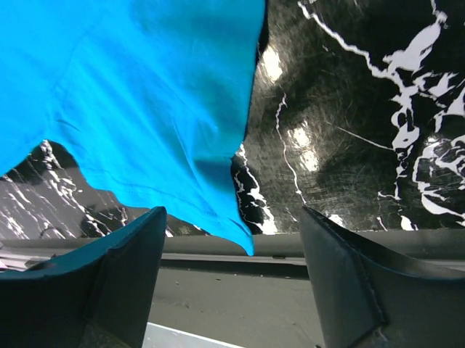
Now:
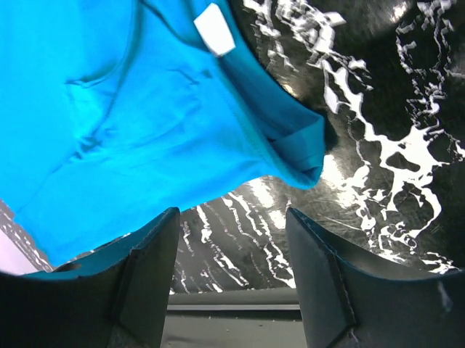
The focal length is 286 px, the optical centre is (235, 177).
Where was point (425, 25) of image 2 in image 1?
out of view
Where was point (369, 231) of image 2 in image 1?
[403, 152]
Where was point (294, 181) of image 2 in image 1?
moved
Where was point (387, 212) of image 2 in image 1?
[445, 117]
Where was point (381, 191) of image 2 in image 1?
[449, 78]
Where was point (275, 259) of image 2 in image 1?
[249, 193]
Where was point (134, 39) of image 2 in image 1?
out of view
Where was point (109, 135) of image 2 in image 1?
out of view
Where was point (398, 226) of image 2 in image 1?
[455, 143]
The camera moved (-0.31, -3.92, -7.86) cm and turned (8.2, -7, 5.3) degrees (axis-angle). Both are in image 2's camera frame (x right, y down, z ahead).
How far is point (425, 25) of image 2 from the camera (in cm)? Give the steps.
In image 1: out of view, so can't triangulate
Estimated depth: about 12.9 cm
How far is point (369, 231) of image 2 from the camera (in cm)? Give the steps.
In image 1: (403, 152)
Lens distortion: small
Corrected for the turn = (403, 152) rotated by (-8.2, 7, -5.3) degrees = (451, 174)
Shift in x = 451 - 369 = 82 px
Pixels from centre = 451 - 235 = 216 px
Depth = (focal length * move right - pixels from centre * move ahead) / shift = (286 * (-0.31) - 216 * (-7.86)) / 82 = (-88.66 - (-1697.76)) / 82 = 1609.1 / 82 = 19.6 cm
